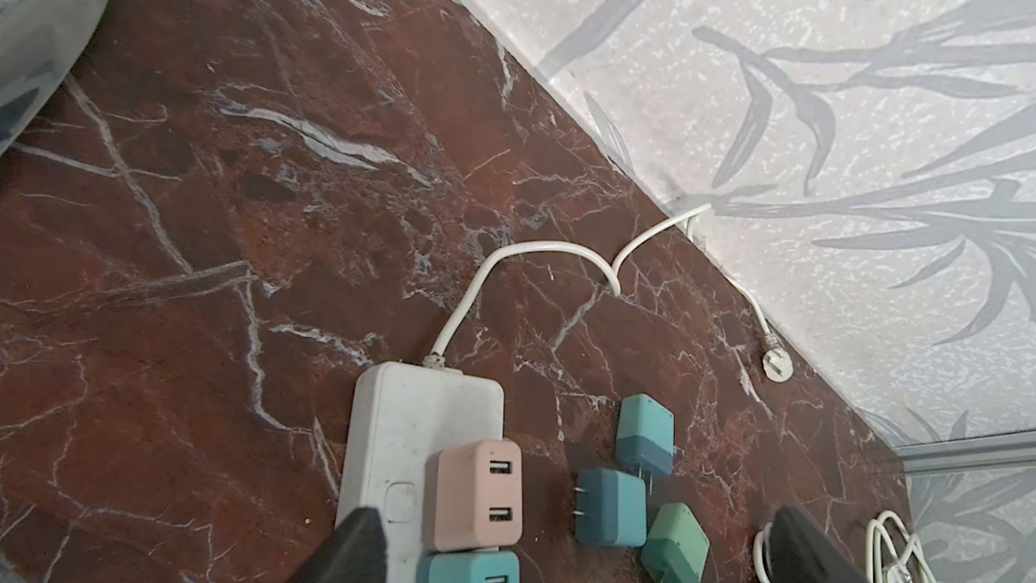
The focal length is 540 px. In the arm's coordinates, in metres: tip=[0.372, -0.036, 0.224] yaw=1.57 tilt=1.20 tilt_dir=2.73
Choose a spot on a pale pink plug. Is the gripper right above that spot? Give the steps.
Pale pink plug: at (476, 468)
Going straight down, the gripper lands at: (208, 567)
Offset right in the image ≈ 0.074 m
Offset up in the image ≈ 0.035 m
Image right, in the arm's axes = (cos(yaw), sin(yaw)) = (cos(1.57), sin(1.57)) = (0.001, 1.000)
Image up, in the arm's axes = (-sin(yaw), cos(yaw)) = (-1.000, 0.001)
Move = offset right · image right + offset up · image up = 0.074 · (0.001, 1.000) + 0.035 · (-1.000, 0.001) = (-0.035, 0.074) m
Goal = tip + move = (0.372, -0.036) + (-0.035, 0.074) = (0.337, 0.038) m
Distance to move = √((-0.035)² + 0.074²) = 0.082 m
Lined up (within 0.02 m)? 0.082 ≥ 0.02, so no
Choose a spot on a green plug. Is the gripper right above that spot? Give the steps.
Green plug: at (674, 552)
Going straight down, the gripper lands at: (208, 567)
Offset right in the image ≈ 0.279 m
Offset up in the image ≈ 0.013 m
Image right, in the arm's axes = (cos(yaw), sin(yaw)) = (cos(1.57), sin(1.57)) = (0.001, 1.000)
Image up, in the arm's axes = (-sin(yaw), cos(yaw)) = (-1.000, 0.001)
Move = offset right · image right + offset up · image up = 0.279 · (0.001, 1.000) + 0.013 · (-1.000, 0.001) = (-0.013, 0.279) m
Goal = tip + move = (0.372, -0.036) + (-0.013, 0.279) = (0.359, 0.243) m
Distance to move = √((-0.013)² + 0.279²) = 0.279 m
Lined up (within 0.02 m)? 0.279 ≥ 0.02, so no
